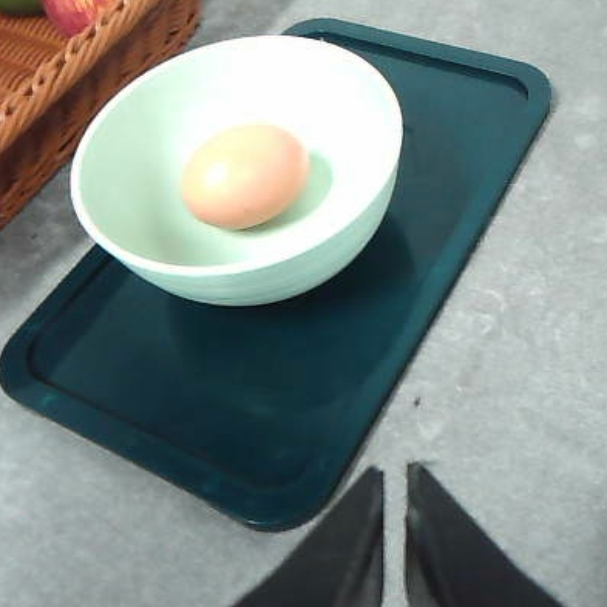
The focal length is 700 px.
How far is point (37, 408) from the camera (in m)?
0.29
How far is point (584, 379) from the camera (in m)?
0.28
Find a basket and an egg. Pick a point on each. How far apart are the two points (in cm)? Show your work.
Basket: pixel (33, 82), depth ~ 30.5 cm
Egg: pixel (244, 176), depth ~ 29.4 cm
Offset across the image ~ 10.3 cm
Depth offset = 30.5 - 29.4 = 1.1 cm
Total distance = sqrt(offset across the image**2 + depth offset**2) = sqrt(10.3**2 + 1.1**2) = 10.4 cm
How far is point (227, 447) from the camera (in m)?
0.27
